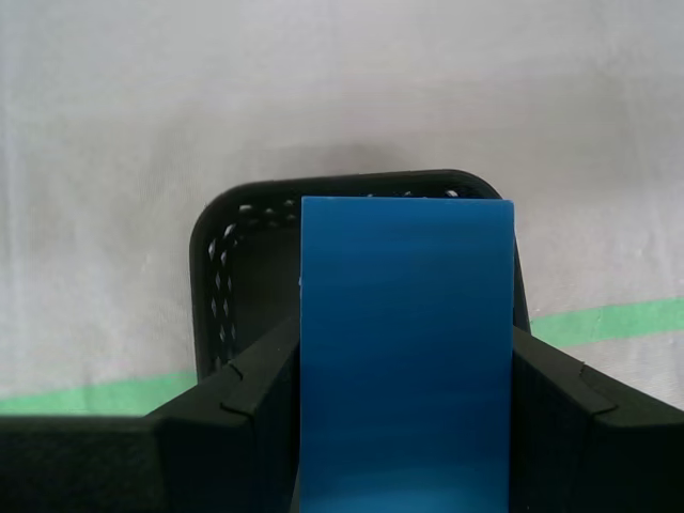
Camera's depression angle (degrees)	80
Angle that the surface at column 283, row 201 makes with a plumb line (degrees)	4
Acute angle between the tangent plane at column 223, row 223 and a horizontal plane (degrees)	87
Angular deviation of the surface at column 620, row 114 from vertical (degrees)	90
